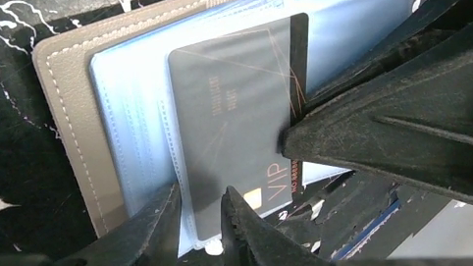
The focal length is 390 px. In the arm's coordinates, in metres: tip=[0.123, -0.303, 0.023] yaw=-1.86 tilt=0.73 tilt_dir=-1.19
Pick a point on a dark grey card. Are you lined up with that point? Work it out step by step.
Dark grey card: pixel (230, 133)
Going straight down, the gripper lands at: (198, 193)
Gap right in the picture ~ 0.012 m
Gap up in the picture ~ 0.023 m
Picture right, in the arm's axes = (cos(yaw), sin(yaw)) = (cos(-1.86), sin(-1.86)) = (-0.285, -0.958)
Picture up, in the arm's axes = (-sin(yaw), cos(yaw)) = (0.958, -0.285)
Move = gap right * picture right + gap up * picture up = 0.012 * (-0.285, -0.958) + 0.023 * (0.958, -0.285) = (0.019, -0.018) m
New position = tip + move = (0.123, -0.303) + (0.019, -0.018) = (0.142, -0.321) m
Distance to move = sqrt(0.019**2 + (-0.018)**2) = 0.026 m
Lined up (within 0.02 m)? 0.026 >= 0.02, so no
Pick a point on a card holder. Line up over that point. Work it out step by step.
Card holder: pixel (68, 103)
Going straight down, the gripper lands at: (198, 193)
Gap right in the picture ~ -0.042 m
Gap up in the picture ~ 0.044 m
Picture right, in the arm's axes = (cos(yaw), sin(yaw)) = (cos(-1.86), sin(-1.86)) = (-0.285, -0.958)
Picture up, in the arm's axes = (-sin(yaw), cos(yaw)) = (0.958, -0.285)
Move = gap right * picture right + gap up * picture up = -0.042 * (-0.285, -0.958) + 0.044 * (0.958, -0.285) = (0.054, 0.028) m
New position = tip + move = (0.123, -0.303) + (0.054, 0.028) = (0.177, -0.275) m
Distance to move = sqrt(0.054**2 + 0.028**2) = 0.061 m
Already lined up (within 0.02 m)? 0.061 >= 0.02, so no
